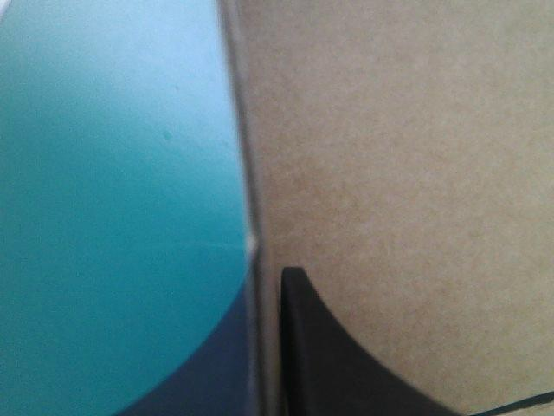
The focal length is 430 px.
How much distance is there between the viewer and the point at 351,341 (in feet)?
0.264

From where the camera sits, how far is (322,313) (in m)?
0.091

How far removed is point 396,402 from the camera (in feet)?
0.197

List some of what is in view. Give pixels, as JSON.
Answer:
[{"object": "cover", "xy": [112, 217]}]

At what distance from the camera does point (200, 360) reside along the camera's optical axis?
0.242 feet

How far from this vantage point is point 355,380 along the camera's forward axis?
0.220ft

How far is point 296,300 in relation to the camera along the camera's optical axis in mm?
96

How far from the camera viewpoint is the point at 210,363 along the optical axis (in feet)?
0.239

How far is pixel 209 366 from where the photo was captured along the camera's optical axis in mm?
72

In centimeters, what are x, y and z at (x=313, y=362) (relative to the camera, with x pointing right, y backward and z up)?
(0.7, -7.2, -3.0)
